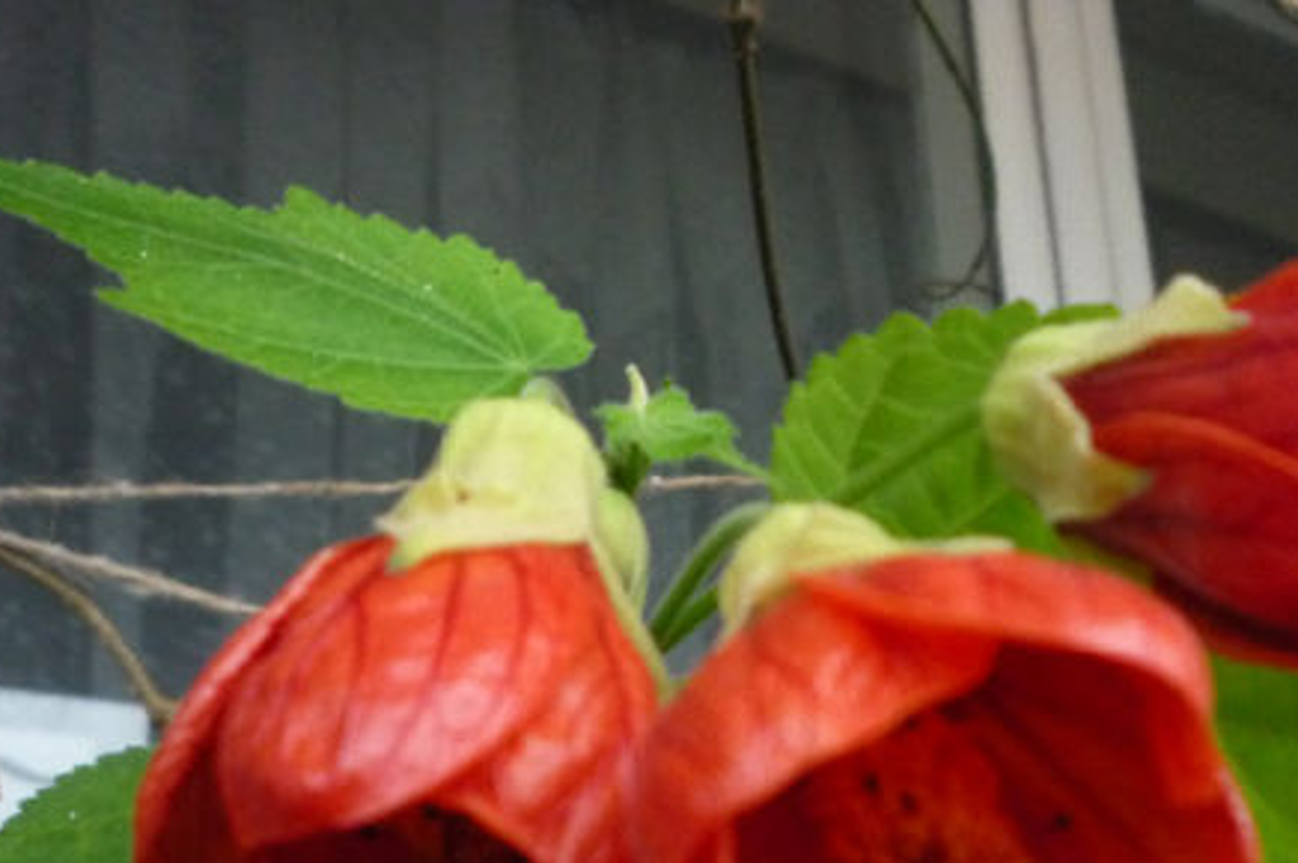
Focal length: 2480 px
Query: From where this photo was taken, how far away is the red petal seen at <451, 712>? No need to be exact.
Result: 9 inches.
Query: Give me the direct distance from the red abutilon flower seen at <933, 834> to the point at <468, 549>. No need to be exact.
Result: 2 inches.
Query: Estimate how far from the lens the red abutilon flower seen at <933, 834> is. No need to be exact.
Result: 10 inches.
